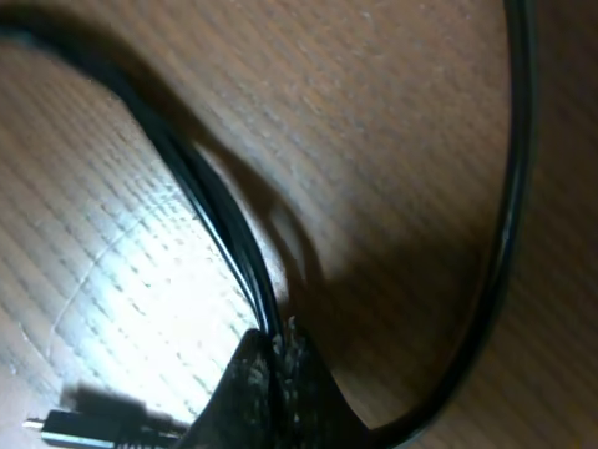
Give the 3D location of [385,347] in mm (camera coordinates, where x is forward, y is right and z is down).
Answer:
(101, 21, 30)

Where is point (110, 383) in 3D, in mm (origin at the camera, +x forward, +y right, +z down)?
(112, -54, 46)

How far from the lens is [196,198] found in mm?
99

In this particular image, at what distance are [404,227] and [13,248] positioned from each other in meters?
0.11

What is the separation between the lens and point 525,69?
0.09 meters

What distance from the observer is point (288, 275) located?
10.1 centimetres

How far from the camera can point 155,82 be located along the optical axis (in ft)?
0.32

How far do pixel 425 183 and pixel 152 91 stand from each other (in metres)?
0.07

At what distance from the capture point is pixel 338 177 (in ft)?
0.32

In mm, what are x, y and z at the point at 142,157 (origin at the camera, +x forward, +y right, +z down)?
(101, -40, -17)

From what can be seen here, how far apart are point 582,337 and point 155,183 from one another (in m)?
0.11

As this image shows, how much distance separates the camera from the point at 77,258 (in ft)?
0.35

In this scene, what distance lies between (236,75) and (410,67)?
40 millimetres

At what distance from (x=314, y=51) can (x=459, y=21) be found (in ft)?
0.10

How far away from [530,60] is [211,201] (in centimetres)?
7.6

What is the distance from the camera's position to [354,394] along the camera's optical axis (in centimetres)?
10.4

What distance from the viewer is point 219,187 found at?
9.9 centimetres

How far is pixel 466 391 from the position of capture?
101 millimetres
